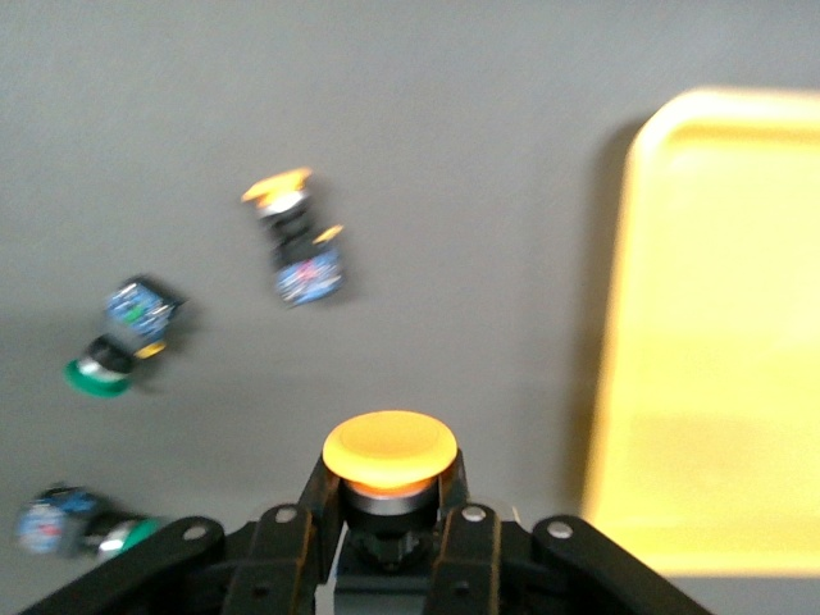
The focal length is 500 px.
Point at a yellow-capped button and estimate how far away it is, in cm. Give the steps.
Position in the image: (388, 449)
Edge pixels: (323, 451), (456, 451)
Size in the image = 456 - 323 = 133 px
Real size ≈ 3.9 cm
Depth = focal length × real size / size in the image = 500 × 3.9 / 133 = 14.7 cm
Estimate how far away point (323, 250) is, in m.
0.311
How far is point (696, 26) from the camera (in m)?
0.312
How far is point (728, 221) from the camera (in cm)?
33.7
